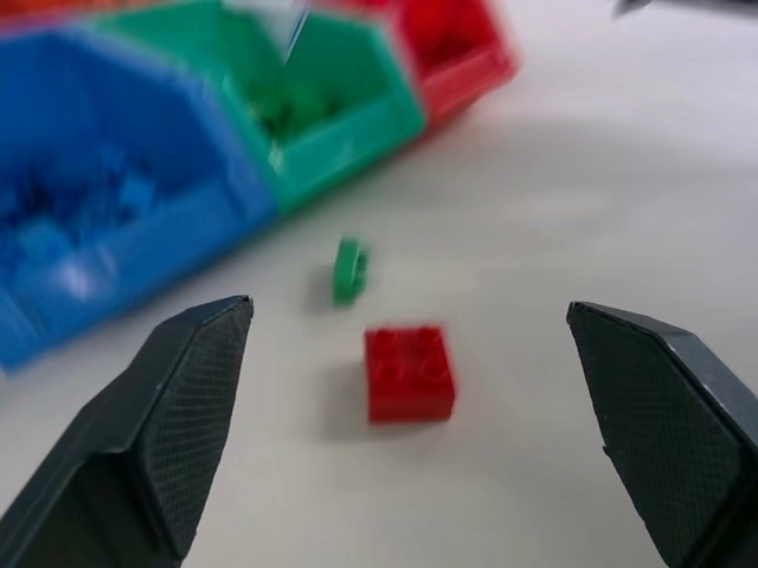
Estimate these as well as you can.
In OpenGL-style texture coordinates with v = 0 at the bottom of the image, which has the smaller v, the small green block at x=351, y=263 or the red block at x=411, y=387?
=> the red block
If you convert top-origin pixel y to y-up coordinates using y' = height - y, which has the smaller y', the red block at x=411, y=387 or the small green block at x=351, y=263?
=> the red block
